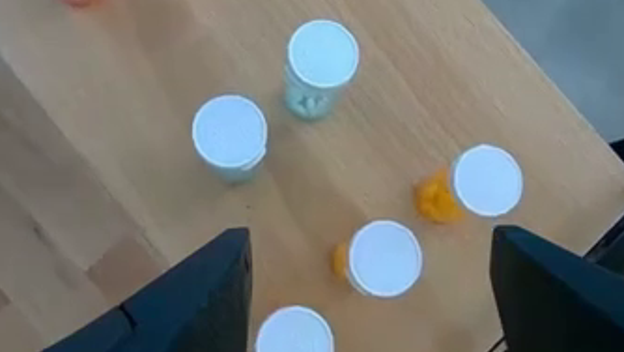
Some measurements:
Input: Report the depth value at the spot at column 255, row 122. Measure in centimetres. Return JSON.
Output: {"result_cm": 21}
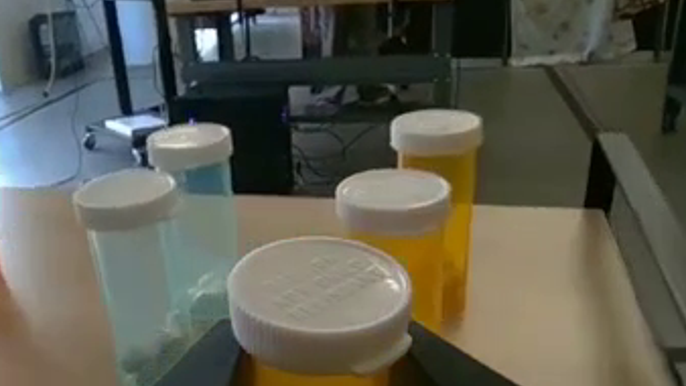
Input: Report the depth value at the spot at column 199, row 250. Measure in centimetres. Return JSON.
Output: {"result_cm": 21}
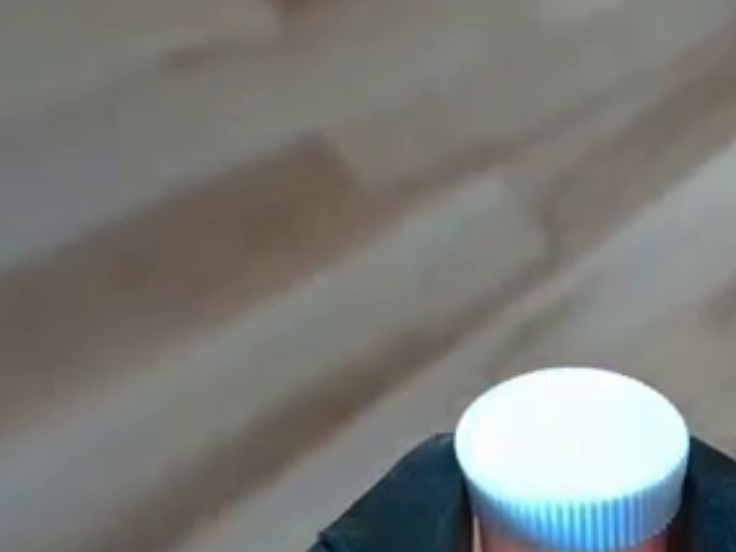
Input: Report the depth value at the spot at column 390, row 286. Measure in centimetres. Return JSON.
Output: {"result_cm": 28}
